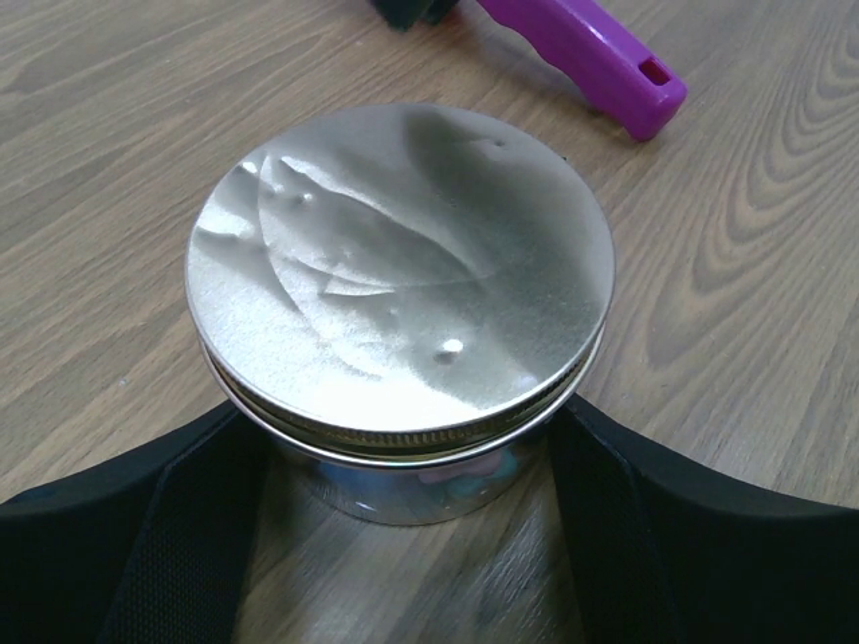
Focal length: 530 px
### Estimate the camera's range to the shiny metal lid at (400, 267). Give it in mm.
approx. 93 millimeters

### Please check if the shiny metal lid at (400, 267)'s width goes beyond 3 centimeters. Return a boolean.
true

